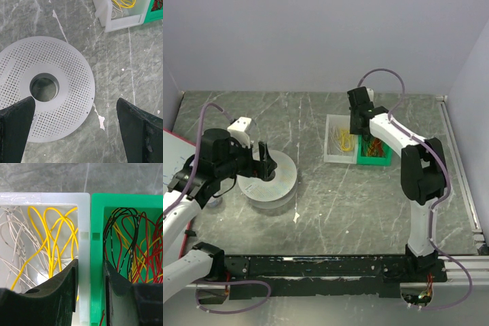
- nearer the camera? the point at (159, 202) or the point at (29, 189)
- the point at (159, 202)
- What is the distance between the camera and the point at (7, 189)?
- roughly 0.22 meters
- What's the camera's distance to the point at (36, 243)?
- roughly 0.21 meters
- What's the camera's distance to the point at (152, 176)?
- roughly 0.20 meters
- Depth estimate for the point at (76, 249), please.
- roughly 0.21 meters
